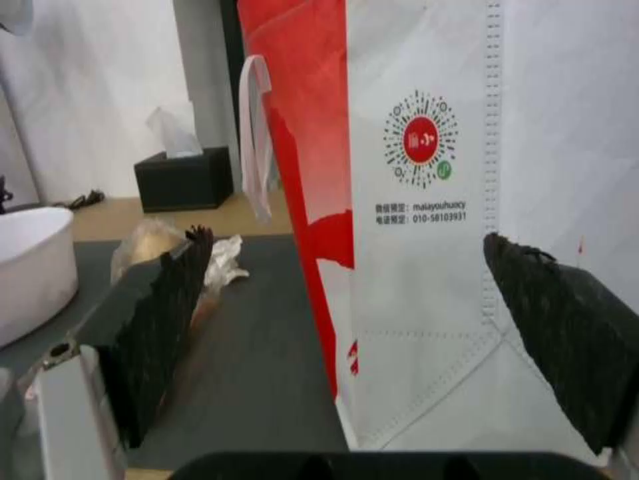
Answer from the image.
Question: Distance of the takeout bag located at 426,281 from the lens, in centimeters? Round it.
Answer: 22

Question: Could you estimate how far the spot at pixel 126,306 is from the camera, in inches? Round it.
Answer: 3

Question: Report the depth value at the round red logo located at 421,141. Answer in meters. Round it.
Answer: 0.20

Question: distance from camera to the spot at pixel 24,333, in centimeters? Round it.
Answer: 45

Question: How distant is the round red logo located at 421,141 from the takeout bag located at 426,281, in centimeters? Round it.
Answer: 7

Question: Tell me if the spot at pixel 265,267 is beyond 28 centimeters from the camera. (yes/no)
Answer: Yes

